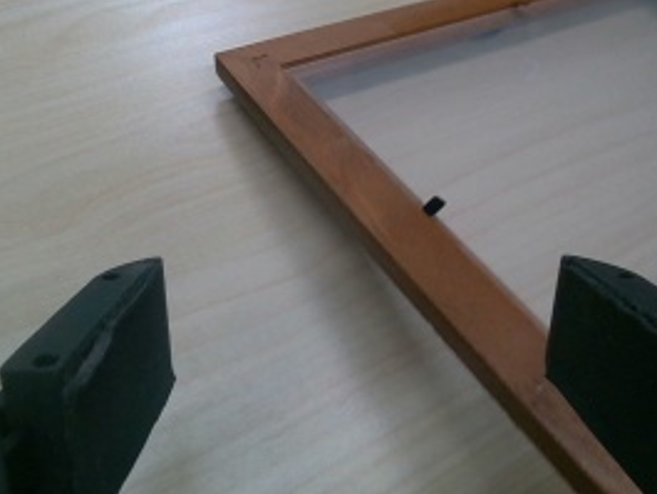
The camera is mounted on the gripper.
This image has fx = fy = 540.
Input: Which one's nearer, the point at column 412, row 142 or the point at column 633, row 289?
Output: the point at column 633, row 289
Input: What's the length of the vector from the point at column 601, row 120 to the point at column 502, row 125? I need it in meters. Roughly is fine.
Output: 0.05 metres
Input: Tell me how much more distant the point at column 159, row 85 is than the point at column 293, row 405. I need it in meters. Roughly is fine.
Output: 0.05 metres
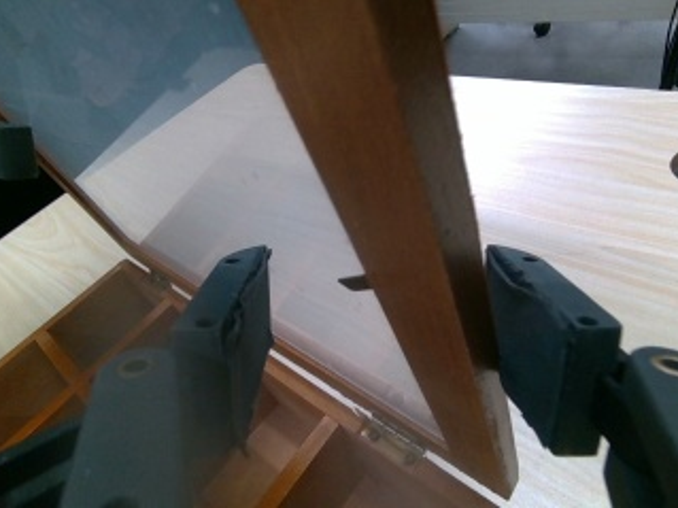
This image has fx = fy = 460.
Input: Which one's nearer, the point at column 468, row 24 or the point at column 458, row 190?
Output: the point at column 458, row 190
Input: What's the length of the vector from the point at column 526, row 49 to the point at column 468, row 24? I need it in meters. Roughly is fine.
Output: 0.41 metres
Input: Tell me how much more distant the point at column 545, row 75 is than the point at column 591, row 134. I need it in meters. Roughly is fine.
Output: 1.23 metres
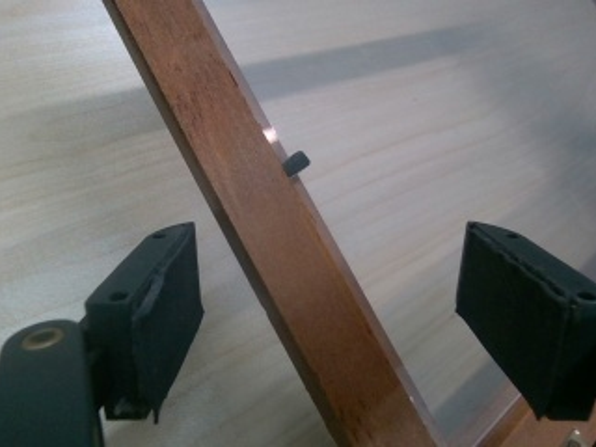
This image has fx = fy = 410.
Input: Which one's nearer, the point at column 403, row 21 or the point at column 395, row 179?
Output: the point at column 395, row 179
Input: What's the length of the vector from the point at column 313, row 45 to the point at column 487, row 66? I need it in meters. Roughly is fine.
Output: 0.13 metres
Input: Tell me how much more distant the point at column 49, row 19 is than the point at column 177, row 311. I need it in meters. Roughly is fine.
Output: 0.08 metres
